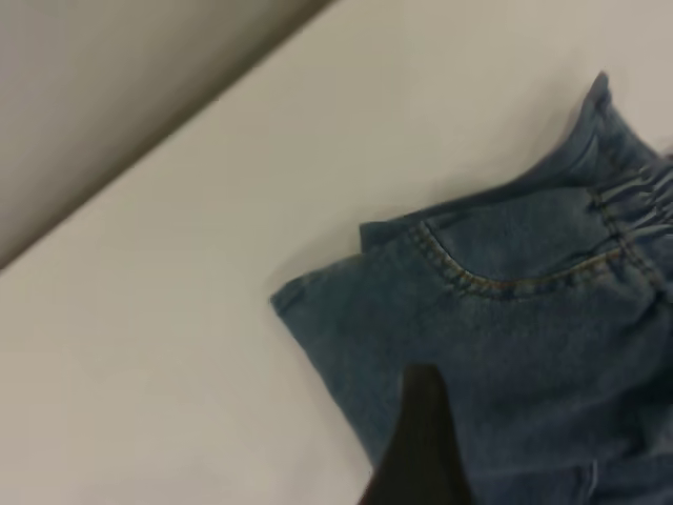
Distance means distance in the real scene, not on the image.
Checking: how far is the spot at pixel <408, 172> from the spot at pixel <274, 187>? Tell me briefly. ~9.2 cm
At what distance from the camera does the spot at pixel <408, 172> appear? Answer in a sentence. It's 43.4 cm away.
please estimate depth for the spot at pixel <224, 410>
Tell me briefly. Roughly 41.9 cm.
